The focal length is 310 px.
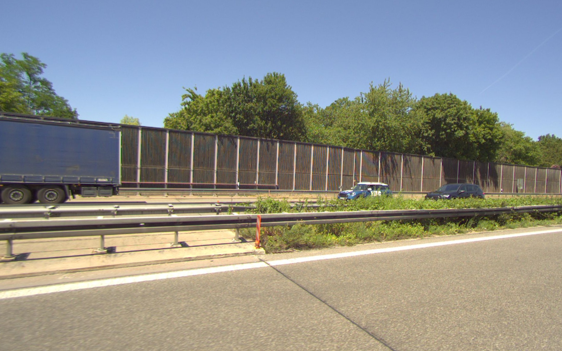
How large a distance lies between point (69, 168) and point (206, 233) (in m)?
12.3

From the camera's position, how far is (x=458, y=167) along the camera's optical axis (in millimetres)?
45958

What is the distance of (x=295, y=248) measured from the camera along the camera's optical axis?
728cm

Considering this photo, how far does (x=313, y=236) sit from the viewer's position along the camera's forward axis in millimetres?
7551

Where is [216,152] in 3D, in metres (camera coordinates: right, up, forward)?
(-5.59, 1.93, 27.66)

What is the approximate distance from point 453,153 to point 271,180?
1201 inches

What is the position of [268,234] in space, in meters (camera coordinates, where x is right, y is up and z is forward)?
(-0.28, -1.25, 6.94)

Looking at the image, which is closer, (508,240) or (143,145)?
(508,240)

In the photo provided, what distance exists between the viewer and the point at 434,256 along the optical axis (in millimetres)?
6487

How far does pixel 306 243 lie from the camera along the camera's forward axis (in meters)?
7.52

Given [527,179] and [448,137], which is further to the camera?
[527,179]

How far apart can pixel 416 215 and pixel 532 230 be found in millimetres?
4432

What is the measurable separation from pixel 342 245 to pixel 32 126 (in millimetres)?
16058

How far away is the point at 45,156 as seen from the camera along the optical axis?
15708 mm

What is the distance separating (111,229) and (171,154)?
21125 millimetres

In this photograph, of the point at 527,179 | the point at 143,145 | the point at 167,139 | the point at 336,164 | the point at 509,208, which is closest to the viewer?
the point at 509,208

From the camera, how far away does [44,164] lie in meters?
15.7

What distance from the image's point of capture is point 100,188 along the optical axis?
54.9 feet

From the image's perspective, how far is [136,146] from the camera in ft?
57.6

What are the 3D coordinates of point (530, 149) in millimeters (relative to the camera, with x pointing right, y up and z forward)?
(46083, 4725, 56483)

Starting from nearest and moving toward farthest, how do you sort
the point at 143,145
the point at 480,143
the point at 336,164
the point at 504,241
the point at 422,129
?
the point at 504,241 → the point at 143,145 → the point at 336,164 → the point at 422,129 → the point at 480,143

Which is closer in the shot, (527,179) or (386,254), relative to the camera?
(386,254)

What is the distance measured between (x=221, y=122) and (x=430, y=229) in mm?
21853
